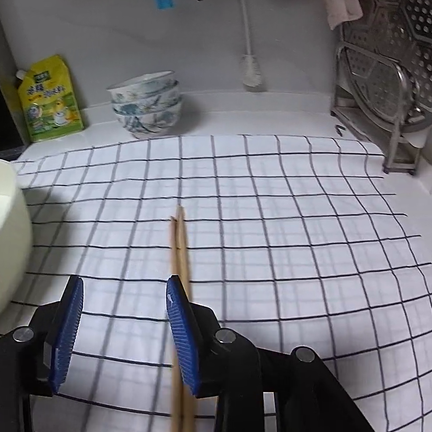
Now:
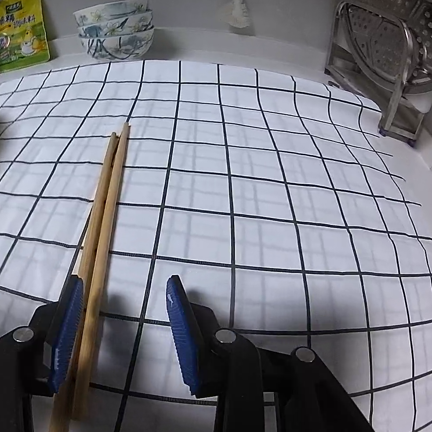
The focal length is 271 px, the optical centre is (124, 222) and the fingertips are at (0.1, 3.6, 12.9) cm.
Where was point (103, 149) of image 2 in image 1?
[166, 233]
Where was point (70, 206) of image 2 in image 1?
[152, 287]
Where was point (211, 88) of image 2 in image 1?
[241, 160]
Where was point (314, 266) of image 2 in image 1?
[336, 310]
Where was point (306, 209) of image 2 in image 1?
[327, 265]
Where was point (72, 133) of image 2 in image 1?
[133, 217]
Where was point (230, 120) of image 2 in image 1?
[262, 192]
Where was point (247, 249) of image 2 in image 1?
[287, 306]
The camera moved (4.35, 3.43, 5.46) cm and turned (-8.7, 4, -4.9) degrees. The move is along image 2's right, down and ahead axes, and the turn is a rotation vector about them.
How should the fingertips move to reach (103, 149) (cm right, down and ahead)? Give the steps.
Match in image 1: (166, 233)
Lens distortion: small
Corrected for the turn = (166, 233) rotated by (8.7, -4, 4.9) degrees = (148, 195)
Parallax in y = 195 - 149 = 46 px
Pixels from centre = 195 - 222 = -27 px
Depth = (focal length * move down - pixels from centre * move ahead) / parallax = (271 * 3.43 - (-27) * 5.46) / 46 = (929.53 - (-147.42)) / 46 = 1076.95 / 46 = 23.4 cm
Right of the camera: about -1.8 cm
Down from the camera: about -6.5 cm
From the fingertips = (right, down, depth) - fingertips = (-1.8, -6.5, 23.4) - (0.1, 3.6, 12.9) = (-1.9, -10.1, 10.5) cm
Is that point where the fingertips would close? no
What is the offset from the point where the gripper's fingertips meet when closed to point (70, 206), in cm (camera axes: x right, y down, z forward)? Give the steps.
Match in image 1: (152, 287)
Lens distortion: small
Corrected for the turn = (152, 287) rotated by (8.7, -4, 4.9) degrees = (129, 246)
Parallax in x = 129 - 70 = 59 px
Pixels from centre = 129 - 124 = 5 px
Depth = (focal length * move right - pixels from centre * move ahead) / parallax = (271 * 4.35 - 5 * 5.46) / 59 = (1178.85 - 27.3) / 59 = 1151.55 / 59 = 19.5 cm
Right of the camera = (x - centre x) * depth / focal length = (70 - 124) * 19.5 / 271 = -3.9 cm
Down from the camera = (y - centre y) * depth / focal length = (206 - 222) * 19.5 / 271 = -1.2 cm
From the fingertips = (right, down, depth) - fingertips = (-3.9, -1.2, 19.5) - (0.1, 3.6, 12.9) = (-4.0, -4.8, 6.6) cm
Is that point where the fingertips would close? no
